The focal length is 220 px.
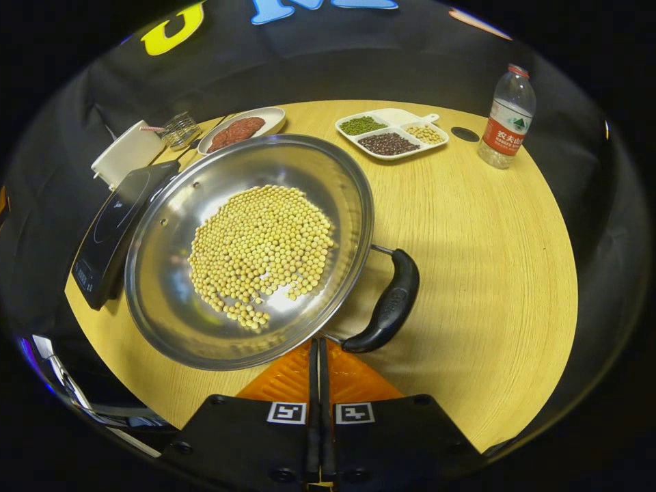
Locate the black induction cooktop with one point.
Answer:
[112, 226]

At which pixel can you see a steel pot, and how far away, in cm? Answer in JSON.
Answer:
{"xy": [264, 163], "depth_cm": 24.8}

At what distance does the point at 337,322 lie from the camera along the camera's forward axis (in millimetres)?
181

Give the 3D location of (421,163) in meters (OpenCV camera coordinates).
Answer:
(0.133, -0.132, 0.270)

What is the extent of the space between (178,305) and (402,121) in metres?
0.461

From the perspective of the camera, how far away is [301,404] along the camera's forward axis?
0.062m

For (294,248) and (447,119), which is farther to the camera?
(447,119)

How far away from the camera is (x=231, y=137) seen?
1.203ft

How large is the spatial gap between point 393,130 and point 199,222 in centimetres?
33.5

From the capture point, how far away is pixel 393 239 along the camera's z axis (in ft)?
0.706

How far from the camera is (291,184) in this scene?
246 millimetres

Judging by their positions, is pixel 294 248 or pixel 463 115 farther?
pixel 463 115

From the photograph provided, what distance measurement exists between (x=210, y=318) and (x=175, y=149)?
57.9cm

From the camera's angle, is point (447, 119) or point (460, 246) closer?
point (460, 246)

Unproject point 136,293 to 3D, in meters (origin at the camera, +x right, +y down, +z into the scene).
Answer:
(-0.209, 0.057, 0.166)

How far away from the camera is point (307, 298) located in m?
0.185

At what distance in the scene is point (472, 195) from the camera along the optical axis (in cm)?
22.8

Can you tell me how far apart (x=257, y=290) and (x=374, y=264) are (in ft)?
0.378

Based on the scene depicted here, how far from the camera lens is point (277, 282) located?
0.653 feet
